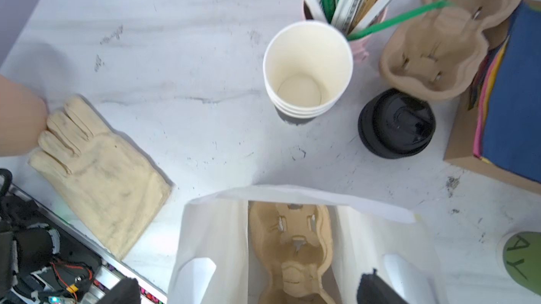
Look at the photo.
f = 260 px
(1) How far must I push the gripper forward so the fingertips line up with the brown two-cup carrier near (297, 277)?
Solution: 6.5 inches
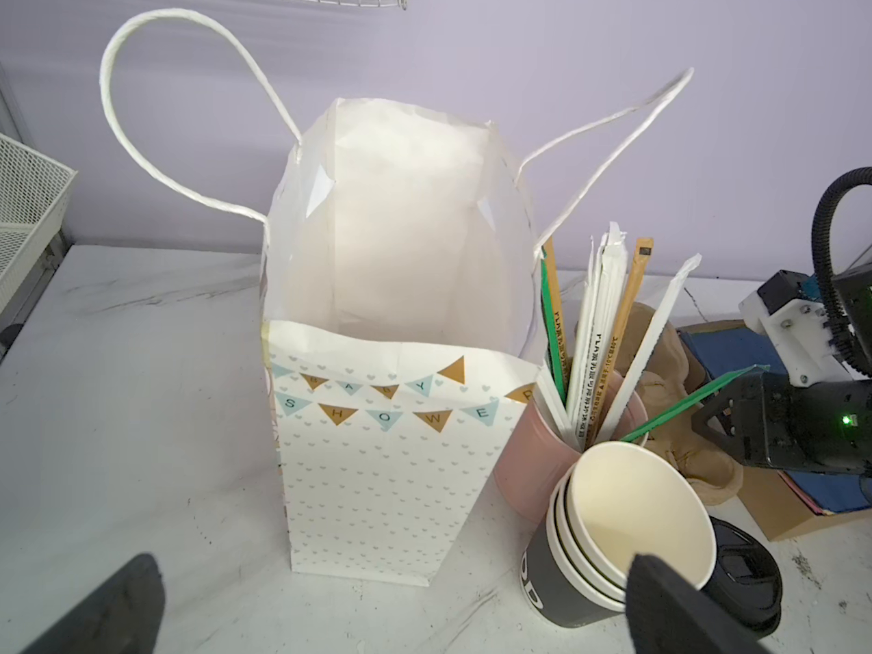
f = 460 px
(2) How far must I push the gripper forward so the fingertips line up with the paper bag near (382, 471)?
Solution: 4.8 inches
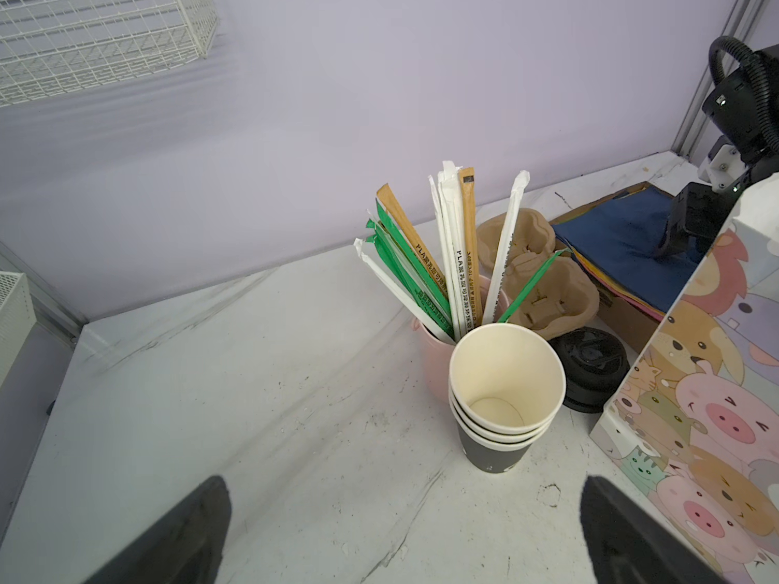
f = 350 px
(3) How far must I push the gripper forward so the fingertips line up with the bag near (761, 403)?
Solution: 3.6 inches
